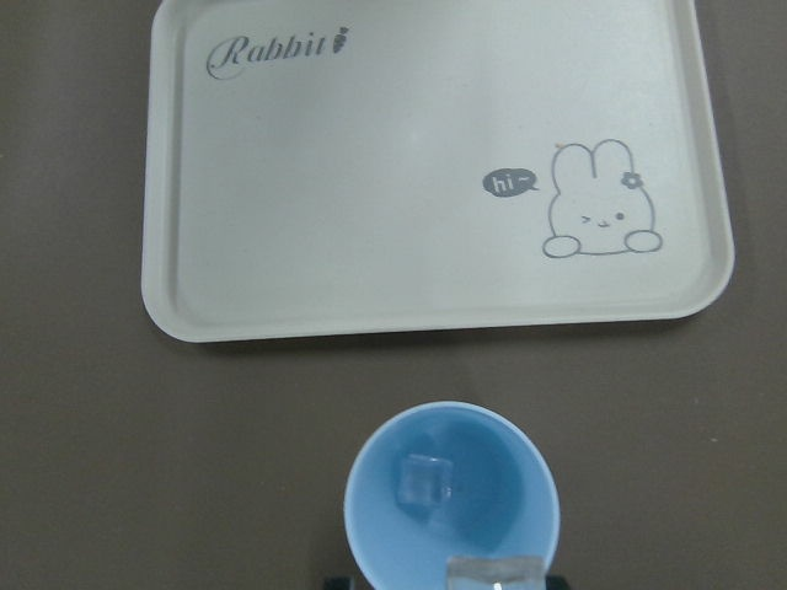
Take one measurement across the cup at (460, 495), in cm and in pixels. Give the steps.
True size ≈ 7.6 cm
Endpoints: (344, 495), (557, 495)
Size in the image = 557 − 344 = 213 px
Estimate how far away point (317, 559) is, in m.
0.285
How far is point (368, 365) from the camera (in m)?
0.300
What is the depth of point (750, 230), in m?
0.289
